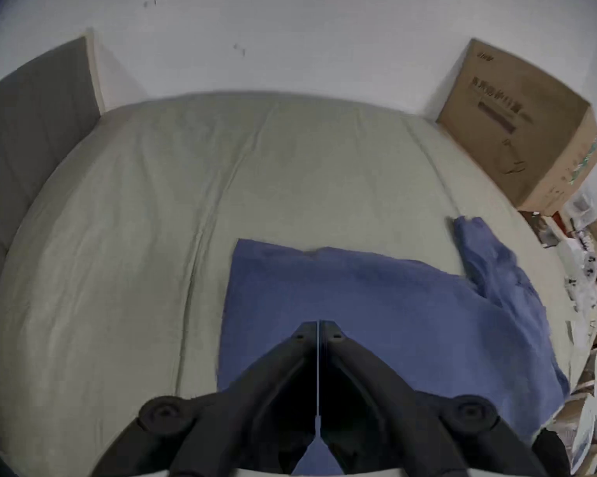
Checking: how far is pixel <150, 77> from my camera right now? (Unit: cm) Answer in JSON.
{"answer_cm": 54.9}
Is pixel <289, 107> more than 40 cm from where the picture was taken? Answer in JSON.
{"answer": true}
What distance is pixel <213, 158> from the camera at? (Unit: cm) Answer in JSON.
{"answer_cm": 41.0}
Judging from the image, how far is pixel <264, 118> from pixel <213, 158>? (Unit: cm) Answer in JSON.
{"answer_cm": 22.0}
